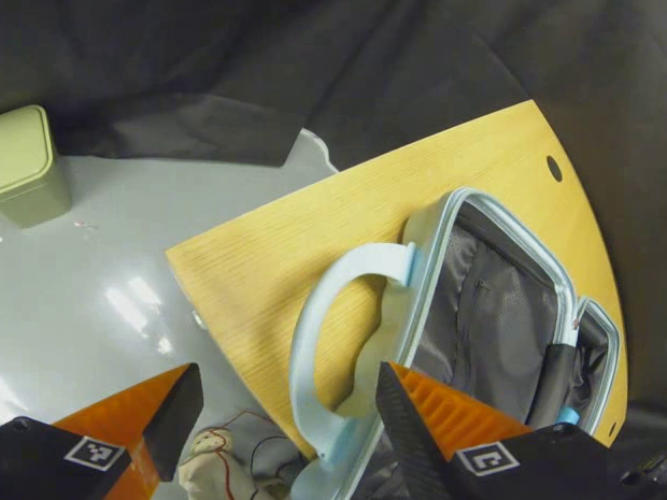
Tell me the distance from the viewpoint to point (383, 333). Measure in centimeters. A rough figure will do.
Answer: 22
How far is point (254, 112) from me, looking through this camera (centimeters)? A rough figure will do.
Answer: 86
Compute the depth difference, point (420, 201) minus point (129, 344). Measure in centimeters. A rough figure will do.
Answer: -37
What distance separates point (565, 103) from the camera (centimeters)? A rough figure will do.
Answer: 55
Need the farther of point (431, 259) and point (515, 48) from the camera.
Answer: point (515, 48)
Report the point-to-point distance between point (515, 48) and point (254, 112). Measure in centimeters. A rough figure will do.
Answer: 70
